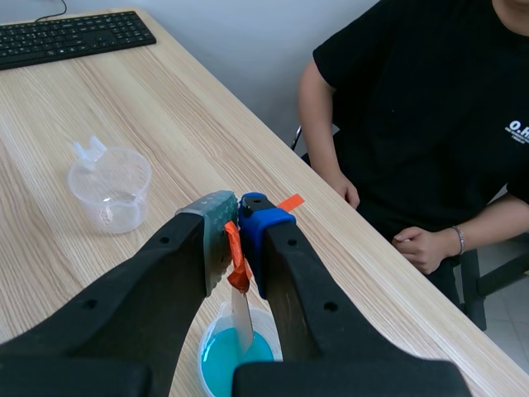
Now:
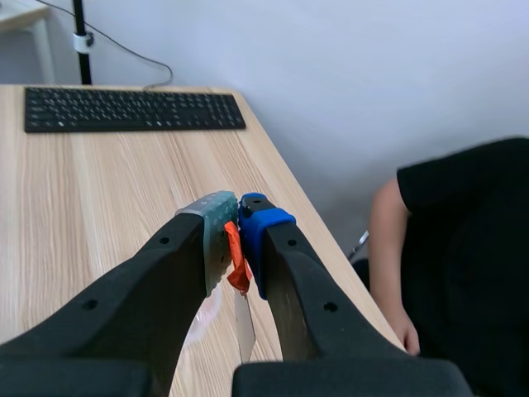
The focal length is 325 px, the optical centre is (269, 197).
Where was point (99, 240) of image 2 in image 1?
[29, 163]
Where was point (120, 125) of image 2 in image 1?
[19, 59]
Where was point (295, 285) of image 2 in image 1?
on the gripper
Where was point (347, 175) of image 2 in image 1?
[274, 74]
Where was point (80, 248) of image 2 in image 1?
[11, 173]
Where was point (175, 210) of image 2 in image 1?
[100, 125]
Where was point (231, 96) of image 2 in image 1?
[134, 13]
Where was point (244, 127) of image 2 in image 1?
[154, 41]
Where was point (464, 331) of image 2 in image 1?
[394, 175]
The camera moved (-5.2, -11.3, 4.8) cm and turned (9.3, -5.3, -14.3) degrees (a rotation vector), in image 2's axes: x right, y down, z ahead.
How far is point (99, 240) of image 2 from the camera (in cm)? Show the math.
In image 1: (29, 163)
Lens distortion: small
Without the rotation = (29, 163) rotated by (-9.3, 5.3, 14.3) degrees = (84, 165)
Disparity in y = 165 − 240 = -75 px
Pixels from centre = 165 − 197 = -32 px
Depth = (focal length × move down − pixels from centre × move ahead) ÷ disparity = (325 × (-11.3) − (-32) × 4.8) ÷ (-75) = (-3672.5 − (-153.6)) ÷ (-75) = -3518.9 ÷ (-75) = 46.9 cm
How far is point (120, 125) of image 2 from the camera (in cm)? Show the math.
In image 1: (19, 59)
Lens distortion: too large to triangulate
Depth ≈ 60.7 cm
